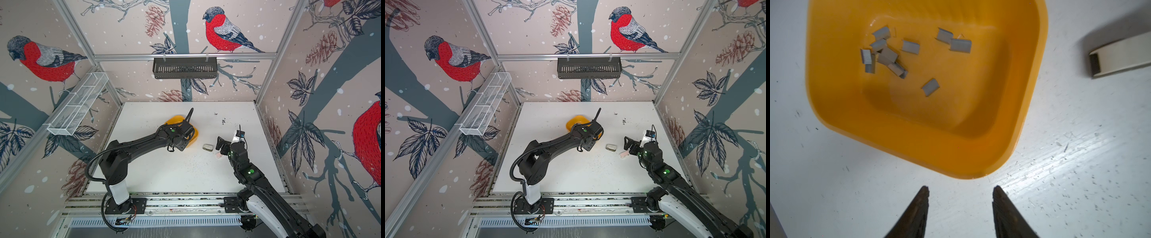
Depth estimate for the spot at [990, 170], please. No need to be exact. The range from the camera to the spot at [990, 170] is 112 mm.
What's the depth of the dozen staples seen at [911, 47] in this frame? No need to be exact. Relative to the camera, the dozen staples seen at [911, 47] sits at a depth of 184 mm.
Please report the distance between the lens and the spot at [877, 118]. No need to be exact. The estimated depth of the spot at [877, 118] from the camera is 195 mm.
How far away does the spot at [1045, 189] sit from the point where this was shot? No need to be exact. The spot at [1045, 189] lies at roughly 164 mm from the camera.
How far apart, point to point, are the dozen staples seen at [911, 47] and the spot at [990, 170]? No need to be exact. The distance from the dozen staples seen at [911, 47] to the spot at [990, 170] is 176 mm.
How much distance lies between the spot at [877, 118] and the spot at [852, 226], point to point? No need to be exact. Measured point to point, the spot at [877, 118] and the spot at [852, 226] are 225 mm apart.
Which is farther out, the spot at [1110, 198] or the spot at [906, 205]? Ranking the spot at [1110, 198] and the spot at [906, 205] by depth, the farther comes out as the spot at [906, 205].
